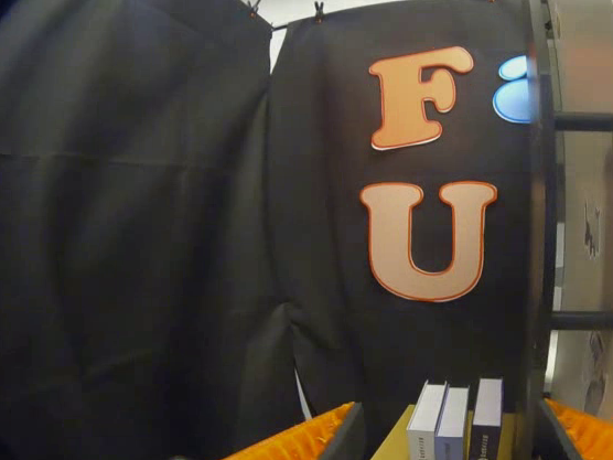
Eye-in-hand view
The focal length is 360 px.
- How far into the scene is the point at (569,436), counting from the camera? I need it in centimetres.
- 7.7 centimetres from the camera.
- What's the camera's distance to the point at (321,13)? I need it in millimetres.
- 1004 millimetres.
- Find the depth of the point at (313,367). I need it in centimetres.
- Depth: 87.8 centimetres.
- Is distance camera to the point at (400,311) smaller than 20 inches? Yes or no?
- no
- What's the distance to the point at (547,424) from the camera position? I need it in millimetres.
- The camera is 94 millimetres from the point at (547,424).
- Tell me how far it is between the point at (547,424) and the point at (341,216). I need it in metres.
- I'd say 0.785 metres.
